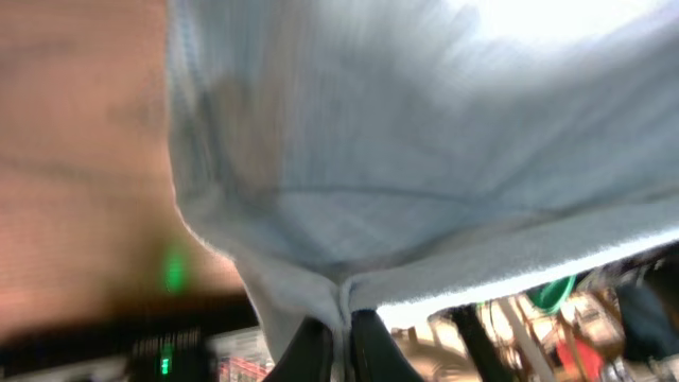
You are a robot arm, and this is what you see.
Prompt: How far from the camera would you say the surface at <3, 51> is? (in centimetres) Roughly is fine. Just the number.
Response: 12

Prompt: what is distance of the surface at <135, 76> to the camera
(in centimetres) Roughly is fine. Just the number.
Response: 14

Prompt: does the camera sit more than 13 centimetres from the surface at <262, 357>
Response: Yes

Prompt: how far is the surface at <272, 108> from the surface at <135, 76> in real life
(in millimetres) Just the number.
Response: 55

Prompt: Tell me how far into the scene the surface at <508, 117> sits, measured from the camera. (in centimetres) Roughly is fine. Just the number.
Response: 18

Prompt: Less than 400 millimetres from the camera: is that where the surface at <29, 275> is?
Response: Yes

